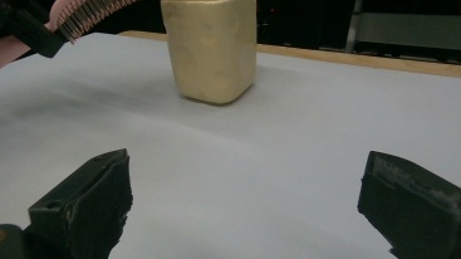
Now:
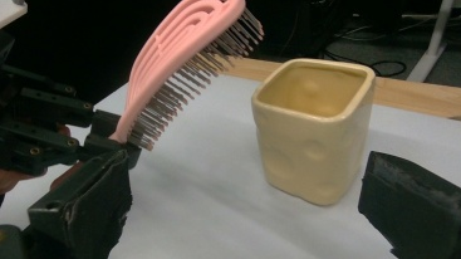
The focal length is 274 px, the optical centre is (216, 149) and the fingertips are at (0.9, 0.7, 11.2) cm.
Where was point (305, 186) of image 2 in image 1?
[206, 82]
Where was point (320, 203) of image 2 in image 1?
[219, 101]
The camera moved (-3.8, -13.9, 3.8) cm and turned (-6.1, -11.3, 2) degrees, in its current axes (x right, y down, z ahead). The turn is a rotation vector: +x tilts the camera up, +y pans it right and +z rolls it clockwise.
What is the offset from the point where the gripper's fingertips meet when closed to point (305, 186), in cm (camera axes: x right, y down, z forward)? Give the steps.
Match in image 1: (206, 82)
Lens distortion: small
With the camera's turn undone = (206, 82) rotated by (6.1, 11.3, -2) degrees = (258, 49)
Disparity in y = 49 − 186 = -137 px
Pixels from centre = 49 − 149 = -100 px
Depth = (focal length × move down − pixels from centre × move ahead) ÷ disparity = (274 × (-13.9) − (-100) × 3.8) ÷ (-137) = (-3808.6 − (-380)) ÷ (-137) = -3428.6 ÷ (-137) = 25.0 cm
Right of the camera = (x − centre x) × depth ÷ focal length = (305 − 216) × 25.0 ÷ 274 = 8.1 cm
Down from the camera = (y − centre y) × depth ÷ focal length = (186 − 149) × 25.0 ÷ 274 = 3.4 cm
Offset = (right, down, depth) − fingertips = (8.1, 3.4, 25.0) − (0.9, 0.7, 11.2) = (7.2, 2.7, 13.8) cm
Is that point where the fingertips would close? no
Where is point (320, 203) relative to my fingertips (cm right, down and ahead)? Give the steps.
Match in image 1: (219, 101)
Lens distortion: small
With the camera's turn undone = (219, 101) rotated by (6.1, 11.3, -2) degrees = (272, 68)
Disparity in y = 68 − 203 = -135 px
Pixels from centre = 68 − 149 = -81 px
Depth = (focal length × move down − pixels from centre × move ahead) ÷ disparity = (274 × (-13.9) − (-81) × 3.8) ÷ (-135) = (-3808.6 − (-307.8)) ÷ (-135) = -3500.8 ÷ (-135) = 25.9 cm
Right of the camera = (x − centre x) × depth ÷ focal length = (320 − 216) × 25.9 ÷ 274 = 9.8 cm
Down from the camera = (y − centre y) × depth ÷ focal length = (203 − 149) × 25.9 ÷ 274 = 5.1 cm
Offset = (right, down, depth) − fingertips = (9.8, 5.1, 25.9) − (0.9, 0.7, 11.2) = (8.9, 4.4, 14.7) cm
Is that point where the fingertips would close? no
